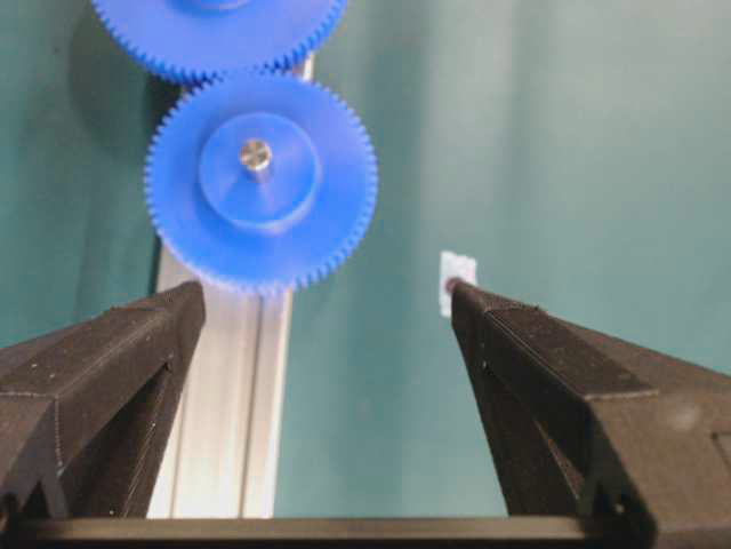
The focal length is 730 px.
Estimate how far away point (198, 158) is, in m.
0.308
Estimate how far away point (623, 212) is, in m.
0.377
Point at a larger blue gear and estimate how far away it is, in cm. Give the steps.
Pixel: (272, 235)
Opposite edges: (146, 184), (377, 184)
Apparent size = 377 − 146 = 231 px
Real size ≈ 9.8 cm
Depth = focal length × real size / apparent size = 730 × 9.8 / 231 = 31.0 cm
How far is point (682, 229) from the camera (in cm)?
37.4
